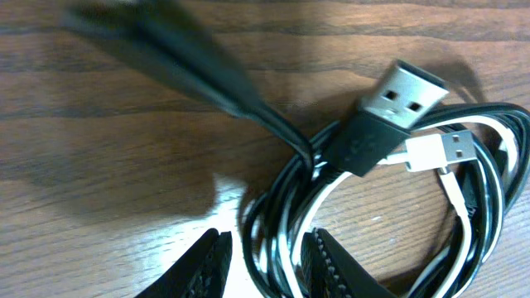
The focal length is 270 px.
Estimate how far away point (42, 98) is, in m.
0.08
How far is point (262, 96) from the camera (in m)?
0.10
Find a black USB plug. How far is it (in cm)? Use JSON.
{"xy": [409, 91], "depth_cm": 5.8}
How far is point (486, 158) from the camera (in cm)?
12.2
